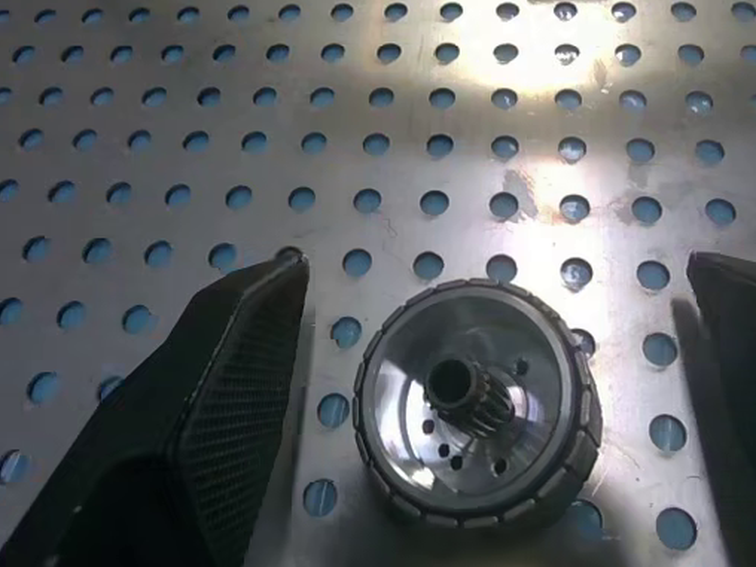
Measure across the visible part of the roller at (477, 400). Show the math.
True size ≈ 3.4 cm
Endpoints: (477, 280), (477, 529)
Size in the image = 529 − 280 = 249 px
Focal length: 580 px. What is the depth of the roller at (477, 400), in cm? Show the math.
Distance from the camera = focal length × true size ÷ size in the image = 580 × 3.4 ÷ 249 = 7.9 cm
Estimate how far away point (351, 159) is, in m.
0.13
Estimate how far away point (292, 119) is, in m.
0.14
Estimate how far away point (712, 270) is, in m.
0.09
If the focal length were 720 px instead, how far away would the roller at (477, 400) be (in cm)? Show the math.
Distance from the camera = focal length × true size ÷ size in the image = 720 × 3.4 ÷ 249 = 9.8 cm
